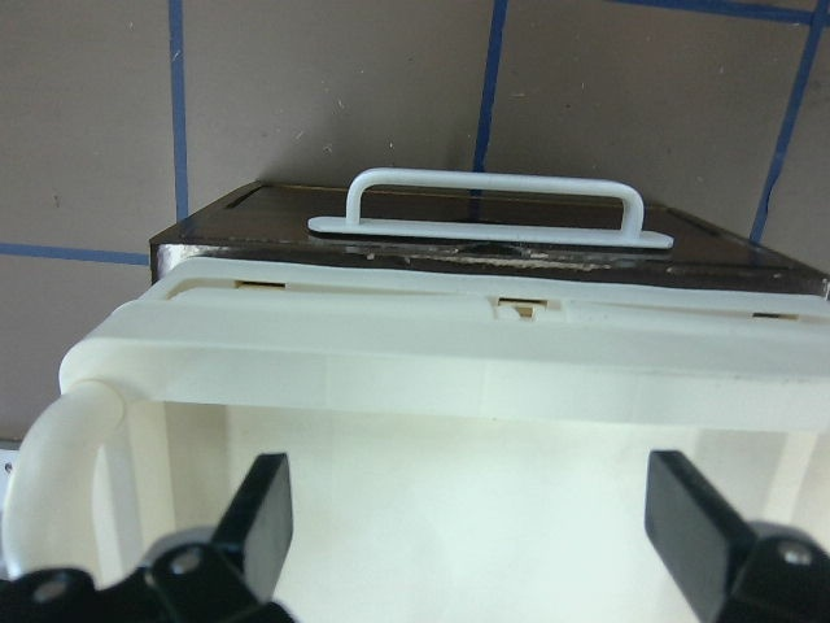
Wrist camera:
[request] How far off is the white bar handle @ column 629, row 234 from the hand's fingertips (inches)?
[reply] 8.8 in
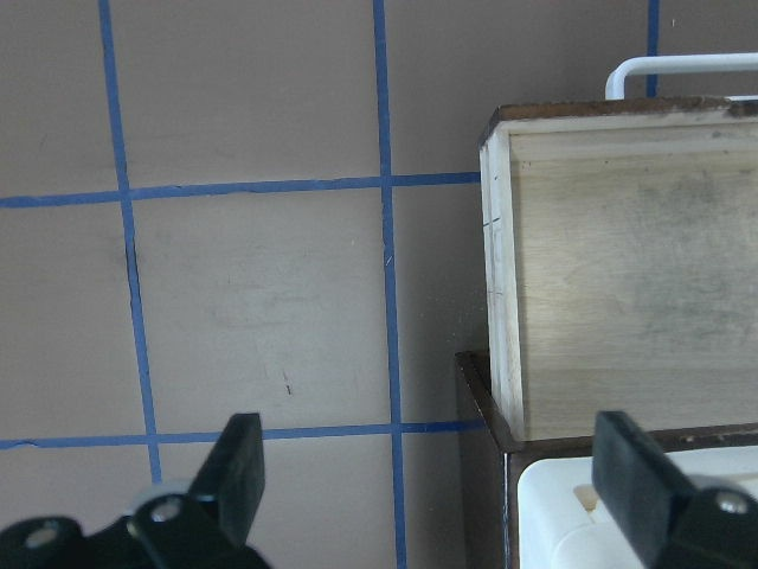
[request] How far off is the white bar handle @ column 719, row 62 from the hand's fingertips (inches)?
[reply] 13.4 in
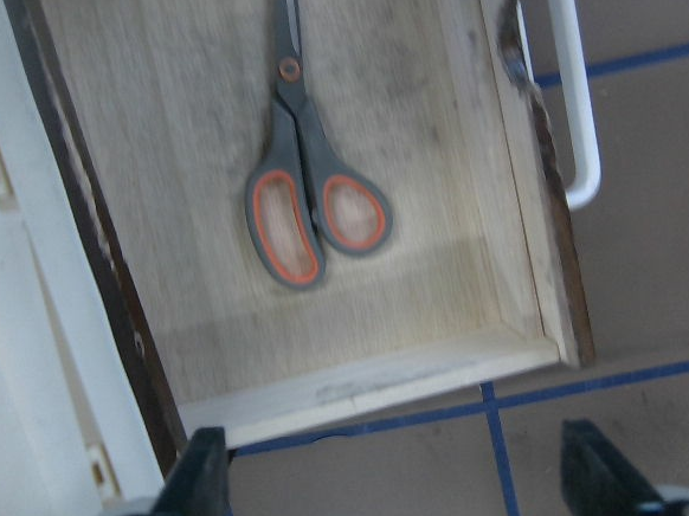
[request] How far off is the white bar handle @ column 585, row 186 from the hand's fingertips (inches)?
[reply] 7.3 in
